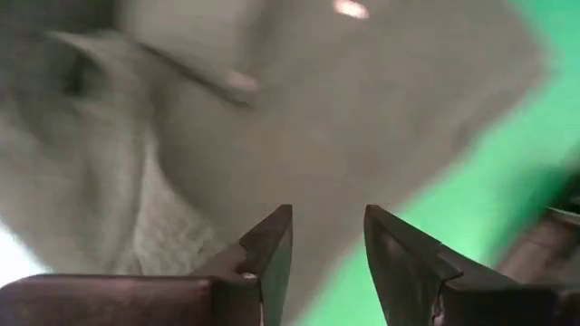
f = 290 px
I'm checking: point [483, 228] further than 0.09m from the camera? (yes/no) yes
Does point [347, 127] lie farther from the camera than point [565, 34]? (yes/no) no
Which is the far one, point [510, 50] or point [448, 252]? point [510, 50]
Tell me the distance from the camera to point [545, 190]. Report lengths in metres. 0.223
How far is point [510, 50] to point [497, 263] (metres)? 0.159
How far is it from point [448, 252] over to point [347, 127] (metres)? 0.133
Need depth of point [497, 263] from the camera. Report lengths in metres. 0.222
Compute the norm of the vector from point [483, 228] to point [565, 34]. Report lengths in metres. 0.163
